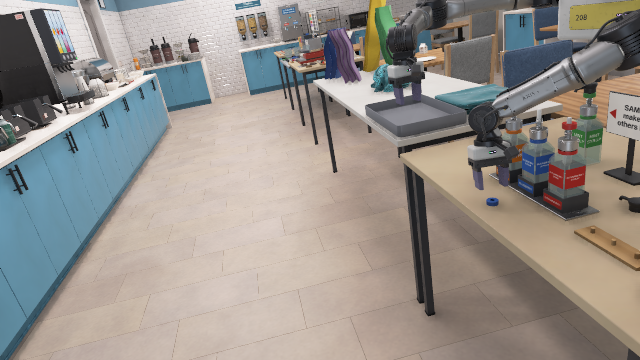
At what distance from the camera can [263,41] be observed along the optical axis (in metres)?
8.63

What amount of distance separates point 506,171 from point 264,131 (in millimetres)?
4557

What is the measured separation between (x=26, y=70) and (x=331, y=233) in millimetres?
2817

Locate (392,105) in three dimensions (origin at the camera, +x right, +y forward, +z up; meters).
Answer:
(0.356, 2.062, 0.366)

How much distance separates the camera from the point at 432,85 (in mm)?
2431

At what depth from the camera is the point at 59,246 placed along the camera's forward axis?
2.61m

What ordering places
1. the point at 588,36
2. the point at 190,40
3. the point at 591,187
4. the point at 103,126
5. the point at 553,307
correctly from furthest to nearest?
the point at 190,40 → the point at 103,126 → the point at 553,307 → the point at 588,36 → the point at 591,187

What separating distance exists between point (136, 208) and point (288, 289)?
2.07 meters

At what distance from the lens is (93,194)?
10.732 feet

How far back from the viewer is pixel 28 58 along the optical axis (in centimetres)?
335.4

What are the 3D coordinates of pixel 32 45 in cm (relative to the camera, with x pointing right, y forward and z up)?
(-227.9, 332.8, 106.6)

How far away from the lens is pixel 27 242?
2301 millimetres

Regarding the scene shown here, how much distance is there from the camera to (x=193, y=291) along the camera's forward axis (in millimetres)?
2325

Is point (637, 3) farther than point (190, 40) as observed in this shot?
No

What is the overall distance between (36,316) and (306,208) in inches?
68.49

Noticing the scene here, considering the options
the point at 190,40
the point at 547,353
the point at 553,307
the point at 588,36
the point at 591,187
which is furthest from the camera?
the point at 190,40

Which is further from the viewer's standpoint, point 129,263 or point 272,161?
point 272,161

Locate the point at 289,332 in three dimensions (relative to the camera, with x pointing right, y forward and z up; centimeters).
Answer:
(-13.7, 189.3, -68.7)

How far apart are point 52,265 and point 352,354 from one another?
1899 millimetres

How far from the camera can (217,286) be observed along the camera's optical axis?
2.33m

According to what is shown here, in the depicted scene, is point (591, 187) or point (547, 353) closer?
point (591, 187)

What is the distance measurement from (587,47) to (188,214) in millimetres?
2975

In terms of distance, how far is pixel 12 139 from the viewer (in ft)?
8.51
